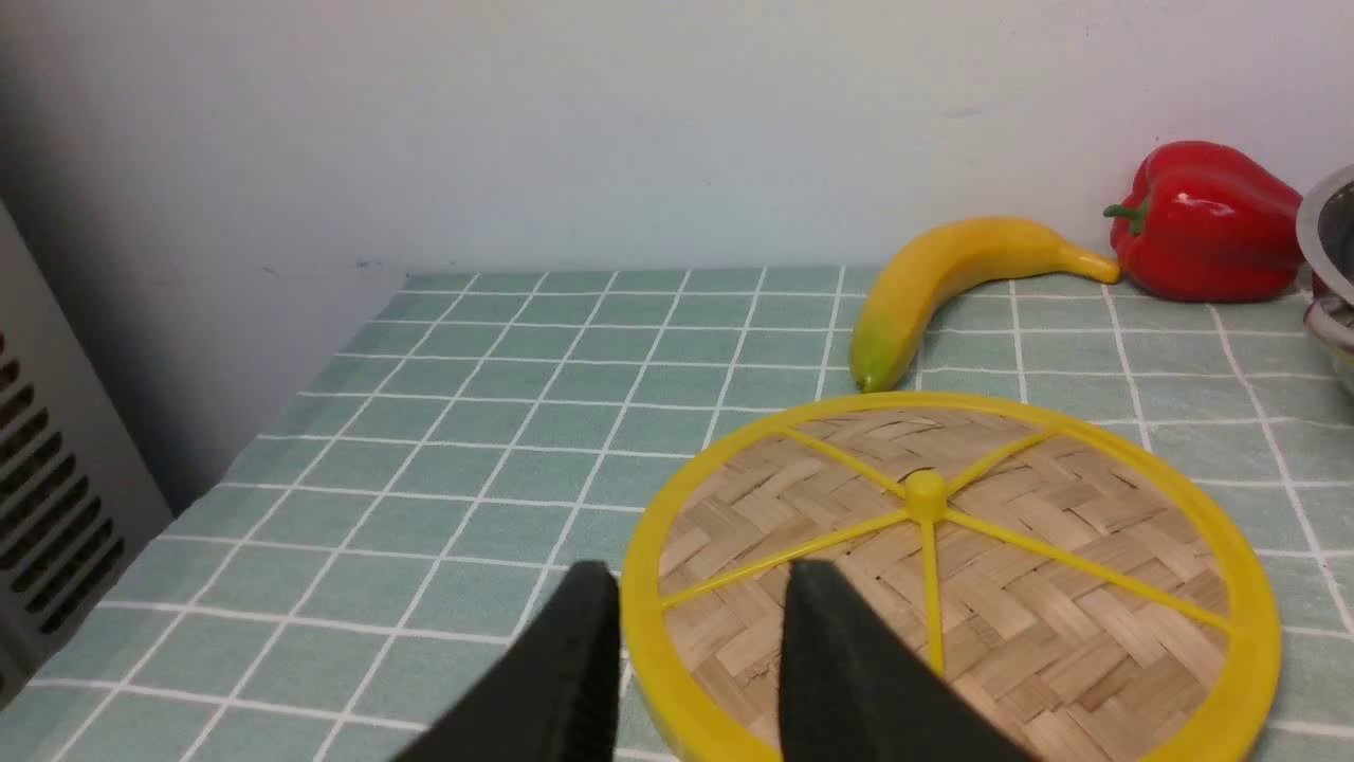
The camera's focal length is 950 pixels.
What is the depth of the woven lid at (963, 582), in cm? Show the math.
True size ≈ 19.0 cm
Edge pixels: (659, 566), (1228, 596)
Size in pixels = √((1228 − 659)² + (596 − 566)²) = 570 px
Depth = focal length × true size ÷ size in pixels = 950 × 19.0 ÷ 570 = 31.7 cm
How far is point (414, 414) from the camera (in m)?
0.50
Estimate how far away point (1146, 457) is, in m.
0.38
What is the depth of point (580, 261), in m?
0.62
